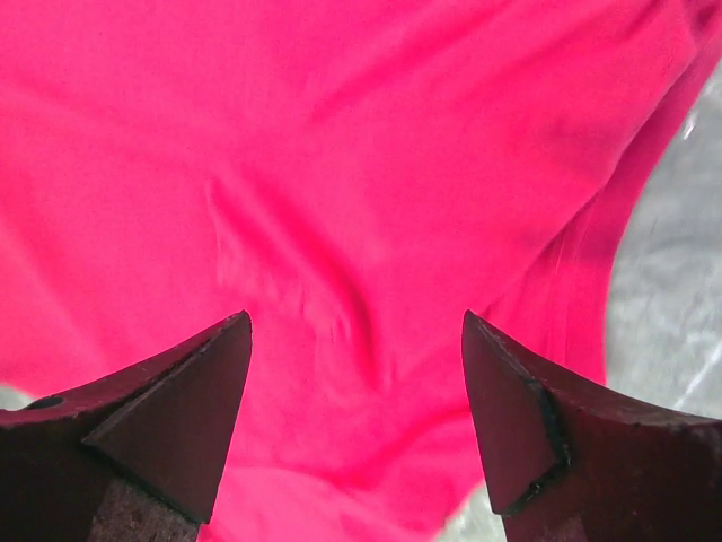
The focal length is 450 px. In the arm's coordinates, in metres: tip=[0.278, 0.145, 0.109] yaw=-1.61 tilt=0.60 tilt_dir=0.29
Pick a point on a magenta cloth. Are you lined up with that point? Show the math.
Magenta cloth: at (354, 174)
Going straight down, the gripper lands at: (401, 248)
Error right in the image ≈ -0.025 m
Error up in the image ≈ 0.039 m
Image right, in the arm's axes = (cos(yaw), sin(yaw)) = (cos(-1.61), sin(-1.61)) = (-0.039, -0.999)
Image up, in the arm's axes = (-sin(yaw), cos(yaw)) = (0.999, -0.039)
Move = error right × image right + error up × image up = -0.025 × (-0.039, -0.999) + 0.039 × (0.999, -0.039) = (0.040, 0.023) m
Target = tip + move = (0.278, 0.145) + (0.040, 0.023) = (0.318, 0.168) m
Length of the move = √(0.040² + 0.023²) = 0.046 m
Lined up (within 0.02 m)? 0.046 ≥ 0.02, so no
